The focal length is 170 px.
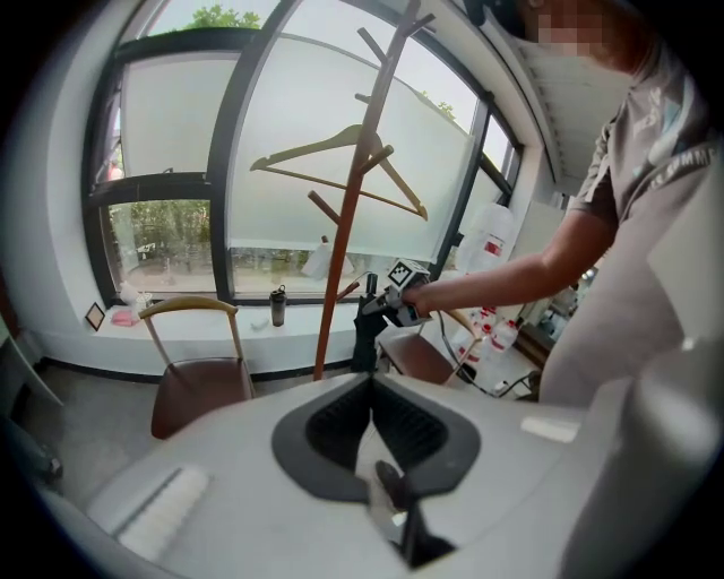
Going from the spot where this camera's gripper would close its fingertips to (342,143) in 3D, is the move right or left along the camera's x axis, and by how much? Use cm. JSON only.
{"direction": "left", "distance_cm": 6.1}

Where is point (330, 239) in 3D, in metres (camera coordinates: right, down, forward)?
(-0.232, -0.333, 1.073)

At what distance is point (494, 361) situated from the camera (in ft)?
5.289

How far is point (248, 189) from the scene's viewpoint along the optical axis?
711 millimetres

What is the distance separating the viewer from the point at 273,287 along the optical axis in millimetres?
1121

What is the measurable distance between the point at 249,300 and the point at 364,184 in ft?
3.352

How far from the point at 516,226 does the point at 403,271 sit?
2.116 m

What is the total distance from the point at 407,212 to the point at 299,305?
1043mm

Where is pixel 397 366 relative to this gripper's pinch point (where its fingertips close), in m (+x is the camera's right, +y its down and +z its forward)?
(0.157, 0.356, 0.742)

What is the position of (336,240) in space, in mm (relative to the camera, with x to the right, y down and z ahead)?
(-70, -117, 385)

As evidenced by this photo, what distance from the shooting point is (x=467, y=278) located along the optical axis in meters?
0.342

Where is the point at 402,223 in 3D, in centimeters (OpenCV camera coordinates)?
(27.1, -51.0, 123.3)

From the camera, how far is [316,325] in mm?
998

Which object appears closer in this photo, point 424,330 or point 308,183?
point 308,183

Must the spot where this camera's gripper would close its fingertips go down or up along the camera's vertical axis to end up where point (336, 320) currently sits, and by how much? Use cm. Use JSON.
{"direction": "down", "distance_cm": 14.5}

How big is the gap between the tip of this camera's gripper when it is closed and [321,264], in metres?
0.362

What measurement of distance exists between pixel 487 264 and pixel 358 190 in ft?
3.067

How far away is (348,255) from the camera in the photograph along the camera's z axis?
4.292 ft

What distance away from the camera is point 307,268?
0.432 meters

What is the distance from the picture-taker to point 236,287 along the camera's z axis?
96.1 centimetres

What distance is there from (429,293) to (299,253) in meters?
0.969

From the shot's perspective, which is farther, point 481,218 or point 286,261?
point 286,261

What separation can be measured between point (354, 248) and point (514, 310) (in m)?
1.889

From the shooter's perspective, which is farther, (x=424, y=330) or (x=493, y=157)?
(x=493, y=157)

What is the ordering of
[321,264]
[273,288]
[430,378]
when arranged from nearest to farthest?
[321,264] → [430,378] → [273,288]

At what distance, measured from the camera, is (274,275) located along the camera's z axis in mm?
1086

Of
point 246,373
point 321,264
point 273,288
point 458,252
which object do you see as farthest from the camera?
point 273,288
